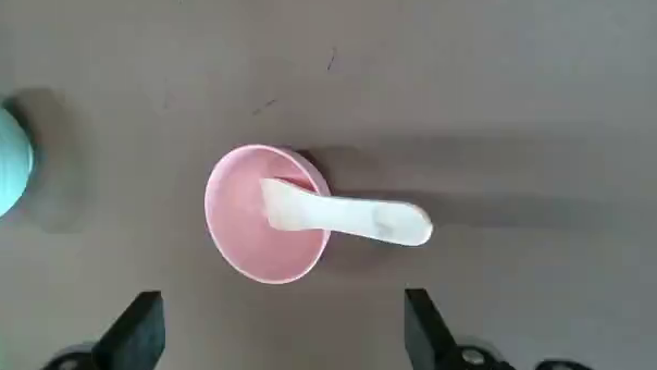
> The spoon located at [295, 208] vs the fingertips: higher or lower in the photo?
The spoon located at [295, 208] is higher in the photo.
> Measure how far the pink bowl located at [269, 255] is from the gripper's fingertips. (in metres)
0.230 meters in a straight line.
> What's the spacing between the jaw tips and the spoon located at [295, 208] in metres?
The fingertips are 0.200 meters from the spoon located at [295, 208].
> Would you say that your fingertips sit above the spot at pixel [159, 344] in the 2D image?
Yes.
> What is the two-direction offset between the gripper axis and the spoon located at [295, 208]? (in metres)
The alignment correction needed for the spoon located at [295, 208] in the gripper frame is 0.005 meters to the left and 0.021 meters down.
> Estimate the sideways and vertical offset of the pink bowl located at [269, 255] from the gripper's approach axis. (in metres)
In the gripper frame, pointing the fingers straight at the pink bowl located at [269, 255] calls for a shift of 0.029 meters to the left and 0.070 meters down.
